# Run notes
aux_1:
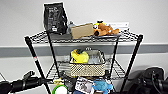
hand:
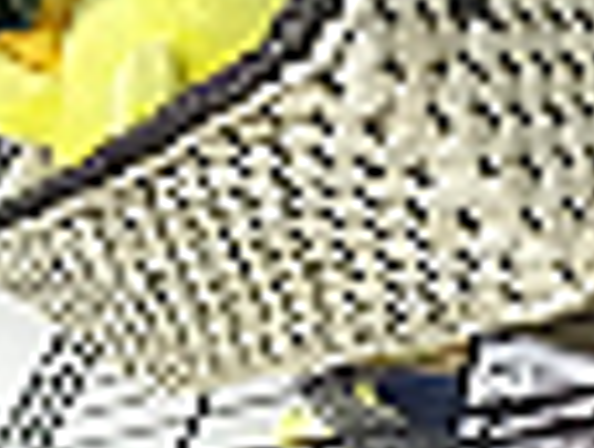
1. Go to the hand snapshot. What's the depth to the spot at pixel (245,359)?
49.4 cm.
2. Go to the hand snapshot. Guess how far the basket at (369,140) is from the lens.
33.9 cm.
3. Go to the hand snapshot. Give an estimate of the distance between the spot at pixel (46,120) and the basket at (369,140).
29.7 cm.
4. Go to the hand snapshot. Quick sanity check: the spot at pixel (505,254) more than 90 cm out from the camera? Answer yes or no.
No.
